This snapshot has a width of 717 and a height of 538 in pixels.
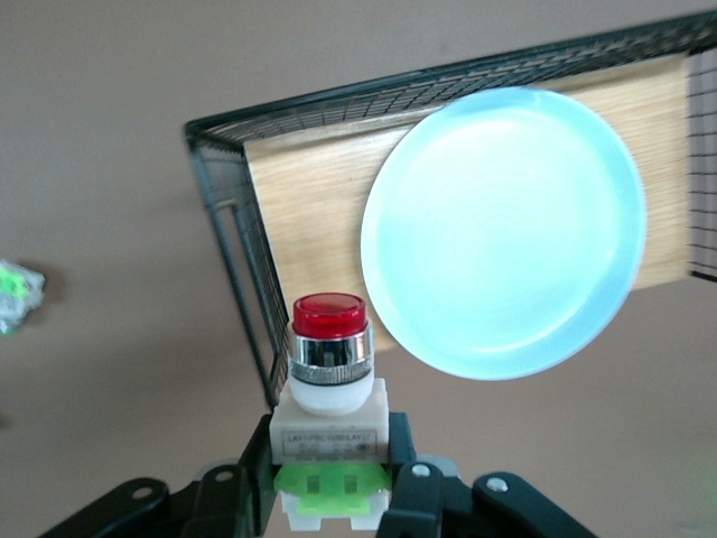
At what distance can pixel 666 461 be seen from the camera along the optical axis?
1.816ft

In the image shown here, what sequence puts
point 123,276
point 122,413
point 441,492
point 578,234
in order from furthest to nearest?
point 122,413 → point 123,276 → point 578,234 → point 441,492

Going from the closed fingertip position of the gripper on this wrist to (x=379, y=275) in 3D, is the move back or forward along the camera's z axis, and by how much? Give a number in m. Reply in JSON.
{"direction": "forward", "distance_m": 0.116}

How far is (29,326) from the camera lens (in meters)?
0.430

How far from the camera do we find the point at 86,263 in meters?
0.421

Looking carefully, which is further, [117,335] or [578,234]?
[117,335]

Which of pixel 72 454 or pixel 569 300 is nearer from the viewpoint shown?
pixel 569 300

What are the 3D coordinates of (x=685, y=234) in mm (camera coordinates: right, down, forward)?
(230, -28, 306)

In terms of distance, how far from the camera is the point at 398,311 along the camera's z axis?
28.9 cm

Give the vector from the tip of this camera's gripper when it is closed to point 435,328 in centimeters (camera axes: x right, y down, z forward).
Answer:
(6.1, -2.4, 13.4)

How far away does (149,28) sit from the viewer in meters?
0.378

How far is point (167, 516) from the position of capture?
10.7 cm

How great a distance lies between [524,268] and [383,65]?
0.783ft

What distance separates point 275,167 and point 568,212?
0.633 feet

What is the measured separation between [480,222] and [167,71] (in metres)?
0.311

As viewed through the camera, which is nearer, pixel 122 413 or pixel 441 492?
pixel 441 492

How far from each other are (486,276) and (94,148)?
1.200ft

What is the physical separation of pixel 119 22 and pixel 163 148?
10.8 cm

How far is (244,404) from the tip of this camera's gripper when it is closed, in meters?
0.342

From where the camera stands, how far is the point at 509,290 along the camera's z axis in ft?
0.980

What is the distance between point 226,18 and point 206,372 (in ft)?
1.131

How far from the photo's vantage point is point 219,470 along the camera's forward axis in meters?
0.118

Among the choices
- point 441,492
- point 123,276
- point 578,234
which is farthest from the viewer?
point 123,276

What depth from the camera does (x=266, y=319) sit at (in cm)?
30.1

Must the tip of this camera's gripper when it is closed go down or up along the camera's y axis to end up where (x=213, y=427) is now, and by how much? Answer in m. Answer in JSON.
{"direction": "down", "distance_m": 0.108}

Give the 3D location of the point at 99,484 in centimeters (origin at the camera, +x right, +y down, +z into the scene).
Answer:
(-29.4, 23.6, 48.1)

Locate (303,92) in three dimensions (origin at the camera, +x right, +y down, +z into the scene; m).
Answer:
(-0.055, -0.170, 0.406)
